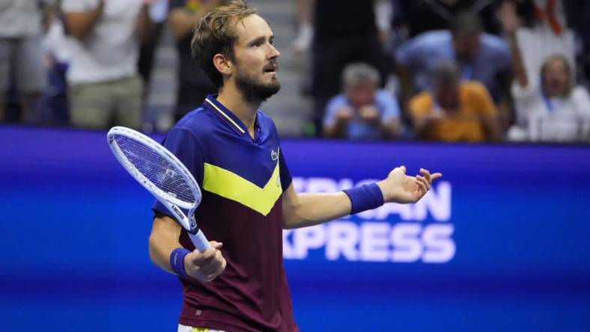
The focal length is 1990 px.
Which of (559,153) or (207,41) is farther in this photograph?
(559,153)

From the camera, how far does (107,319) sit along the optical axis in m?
13.1

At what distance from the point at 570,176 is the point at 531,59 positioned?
9.98ft

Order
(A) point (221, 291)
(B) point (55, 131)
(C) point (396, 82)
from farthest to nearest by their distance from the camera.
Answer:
(C) point (396, 82)
(B) point (55, 131)
(A) point (221, 291)

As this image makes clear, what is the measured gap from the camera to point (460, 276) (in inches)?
523

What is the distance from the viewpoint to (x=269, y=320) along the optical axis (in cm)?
815

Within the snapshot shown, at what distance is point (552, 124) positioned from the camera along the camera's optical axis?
14.1 m

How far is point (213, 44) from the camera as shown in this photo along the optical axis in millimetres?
8320

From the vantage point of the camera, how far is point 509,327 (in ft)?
43.9

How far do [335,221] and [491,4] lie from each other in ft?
14.7

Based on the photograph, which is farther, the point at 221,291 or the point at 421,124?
the point at 421,124

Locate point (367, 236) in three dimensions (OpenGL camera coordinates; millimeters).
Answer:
(482, -472, -13289)

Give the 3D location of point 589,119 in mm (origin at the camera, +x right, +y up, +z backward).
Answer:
(2066, 328, -13977)

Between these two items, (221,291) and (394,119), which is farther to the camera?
(394,119)

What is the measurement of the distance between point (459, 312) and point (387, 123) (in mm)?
1536

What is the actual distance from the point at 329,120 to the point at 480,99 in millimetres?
1481

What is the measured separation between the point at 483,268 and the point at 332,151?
128cm

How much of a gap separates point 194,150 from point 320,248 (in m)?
5.55

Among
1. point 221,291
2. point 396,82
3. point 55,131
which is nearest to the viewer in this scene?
point 221,291

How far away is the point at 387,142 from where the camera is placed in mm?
13328

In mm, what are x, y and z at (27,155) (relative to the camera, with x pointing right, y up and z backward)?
(-1737, 70, -12930)

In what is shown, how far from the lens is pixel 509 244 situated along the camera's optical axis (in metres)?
13.4

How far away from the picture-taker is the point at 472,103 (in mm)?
14789
